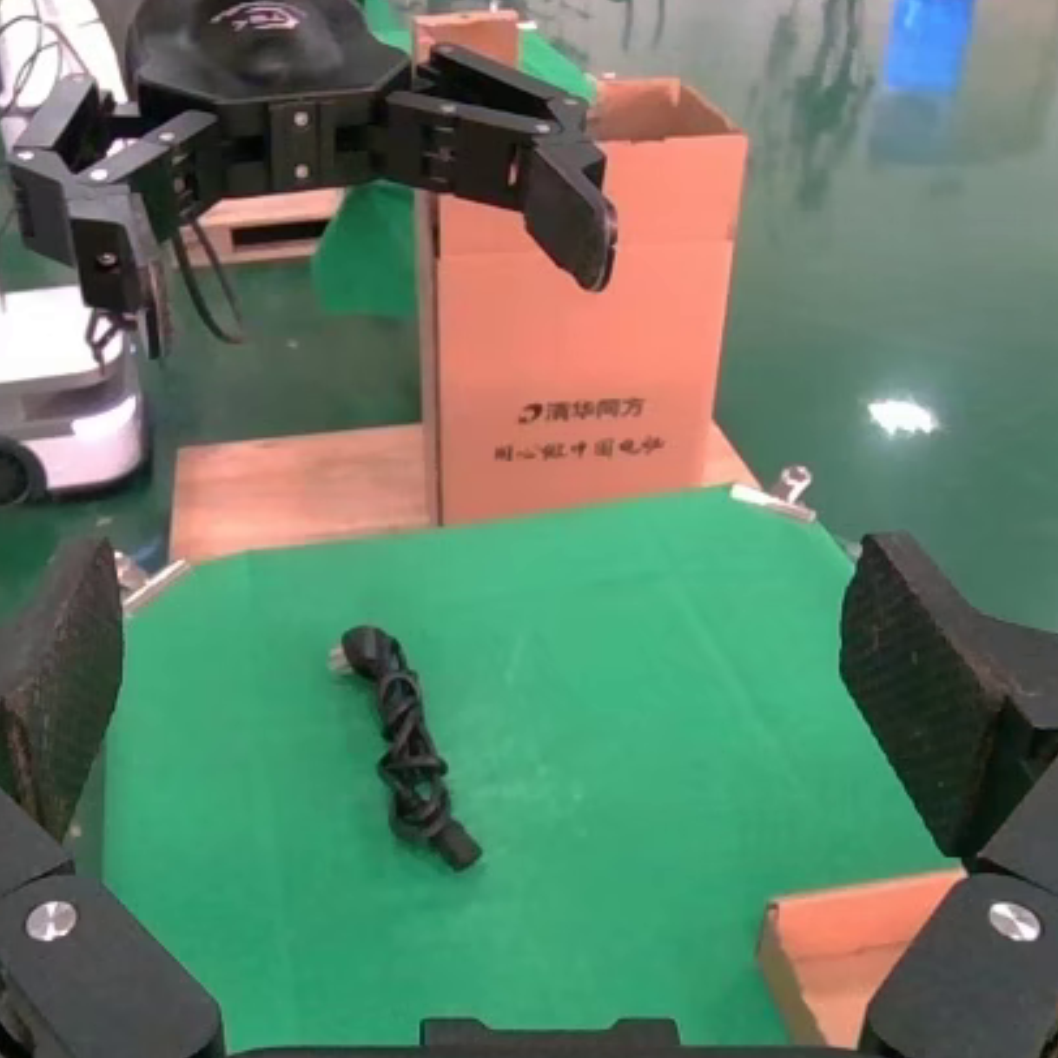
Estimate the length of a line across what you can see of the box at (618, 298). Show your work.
True size ≈ 40.6 cm
Edge pixels: (426, 306), (726, 294)
Size in the image = √((726 - 426)² + (306 - 294)²) = 300 px
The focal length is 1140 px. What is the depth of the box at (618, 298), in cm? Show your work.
Depth = focal length · true size / size in the image = 1140 · 40.6 / 300 = 154.3 cm
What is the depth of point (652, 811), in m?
0.709
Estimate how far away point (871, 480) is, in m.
2.094
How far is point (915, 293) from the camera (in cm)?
272.4
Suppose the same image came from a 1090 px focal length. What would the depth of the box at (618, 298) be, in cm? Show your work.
Depth = focal length · true size / size in the image = 1090 · 40.6 / 300 = 147.5 cm
